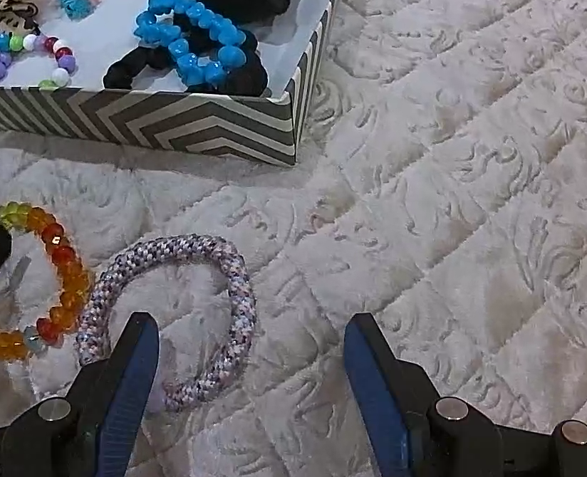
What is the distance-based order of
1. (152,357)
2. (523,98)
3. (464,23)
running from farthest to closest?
(464,23), (523,98), (152,357)

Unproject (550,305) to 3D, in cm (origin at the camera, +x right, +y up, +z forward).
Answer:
(8.5, -2.3, 12.6)

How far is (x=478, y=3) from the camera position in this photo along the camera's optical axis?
0.192m

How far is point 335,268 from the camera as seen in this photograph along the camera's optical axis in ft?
0.456

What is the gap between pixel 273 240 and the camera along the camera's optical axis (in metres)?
0.145

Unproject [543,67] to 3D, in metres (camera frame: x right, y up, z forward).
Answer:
(0.119, 0.076, 0.170)

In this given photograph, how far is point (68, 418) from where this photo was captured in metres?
0.070

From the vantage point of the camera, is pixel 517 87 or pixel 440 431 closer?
pixel 440 431

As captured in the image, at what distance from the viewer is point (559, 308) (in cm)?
12.5

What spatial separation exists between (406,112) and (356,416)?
4.46 inches

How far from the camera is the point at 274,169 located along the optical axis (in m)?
0.157

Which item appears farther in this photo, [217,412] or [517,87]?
[517,87]

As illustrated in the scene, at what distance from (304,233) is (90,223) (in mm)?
80

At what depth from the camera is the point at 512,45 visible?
17.7cm

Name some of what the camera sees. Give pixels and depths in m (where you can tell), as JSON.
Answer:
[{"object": "quilted cream bedspread", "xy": [526, 206], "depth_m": 0.142}, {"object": "lilac woven bracelet", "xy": [241, 313]}]

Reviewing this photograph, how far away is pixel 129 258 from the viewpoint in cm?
13.9

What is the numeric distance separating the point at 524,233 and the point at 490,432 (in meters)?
0.088

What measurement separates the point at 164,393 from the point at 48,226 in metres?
0.079
